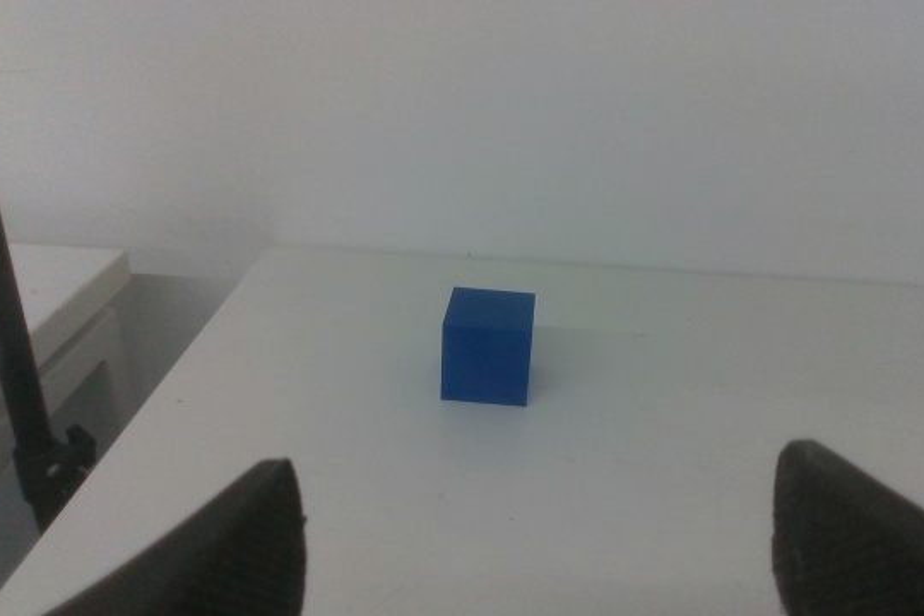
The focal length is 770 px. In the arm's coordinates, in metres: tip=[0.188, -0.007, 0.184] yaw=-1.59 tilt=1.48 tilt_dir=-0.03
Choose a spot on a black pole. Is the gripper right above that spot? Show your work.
Black pole: pixel (11, 344)
Going straight down, the gripper lands: below the picture
Error right in the picture: about -0.274 m
Error up in the picture: about 0.288 m
Picture right, in the arm's axes = (cos(yaw), sin(yaw)) = (cos(-1.59), sin(-1.59)) = (-0.019, -1.000)
Picture up, in the arm's axes = (-sin(yaw), cos(yaw)) = (1.000, -0.019)
Move = error right * picture right + error up * picture up = -0.274 * (-0.019, -1.000) + 0.288 * (1.000, -0.019) = (0.293, 0.269) m
New position = tip + move = (0.188, -0.007) + (0.293, 0.269) = (0.481, 0.262) m
Distance to move = sqrt(0.293^2 + 0.269^2) = 0.398 m
Lined up (within 0.02 m)? 0.398 >= 0.02, so no
